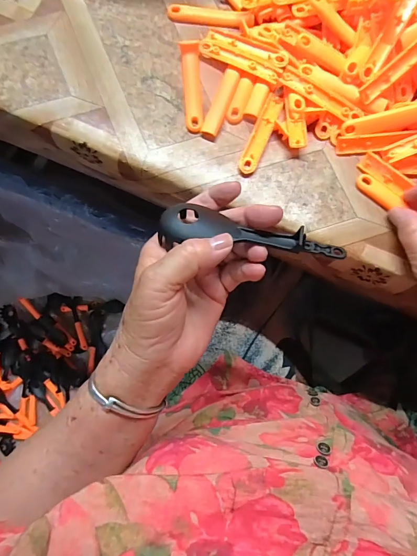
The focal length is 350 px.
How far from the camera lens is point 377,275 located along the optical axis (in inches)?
11.23

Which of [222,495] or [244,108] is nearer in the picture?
[222,495]

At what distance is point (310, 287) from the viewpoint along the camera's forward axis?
484mm

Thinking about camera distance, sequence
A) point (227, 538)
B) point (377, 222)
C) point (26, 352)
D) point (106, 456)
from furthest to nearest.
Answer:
point (26, 352)
point (377, 222)
point (106, 456)
point (227, 538)

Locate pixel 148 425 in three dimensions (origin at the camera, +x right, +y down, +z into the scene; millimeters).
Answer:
(-46, 113, 266)

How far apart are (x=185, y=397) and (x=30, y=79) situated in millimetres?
350

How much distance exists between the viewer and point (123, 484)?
8.63 inches

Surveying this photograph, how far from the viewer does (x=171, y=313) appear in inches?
8.75

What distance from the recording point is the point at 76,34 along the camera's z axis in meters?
0.305

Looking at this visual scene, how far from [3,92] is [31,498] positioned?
0.321 metres

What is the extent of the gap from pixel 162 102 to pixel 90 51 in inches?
3.11

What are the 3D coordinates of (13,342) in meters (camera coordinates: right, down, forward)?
(-0.513, 0.169, 0.917)

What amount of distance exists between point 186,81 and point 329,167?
144mm

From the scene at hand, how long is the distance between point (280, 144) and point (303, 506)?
262 millimetres

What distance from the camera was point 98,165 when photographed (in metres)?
0.308

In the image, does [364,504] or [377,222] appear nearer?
[364,504]

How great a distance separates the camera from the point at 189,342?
245 millimetres

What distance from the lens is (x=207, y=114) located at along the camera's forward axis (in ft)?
0.965

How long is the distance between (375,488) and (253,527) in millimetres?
121

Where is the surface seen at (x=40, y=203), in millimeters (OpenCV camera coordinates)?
(-290, -128, 598)

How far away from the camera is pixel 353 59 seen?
0.279 m

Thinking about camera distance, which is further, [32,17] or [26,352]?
[26,352]

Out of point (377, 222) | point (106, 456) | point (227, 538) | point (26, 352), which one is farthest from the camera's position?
point (26, 352)
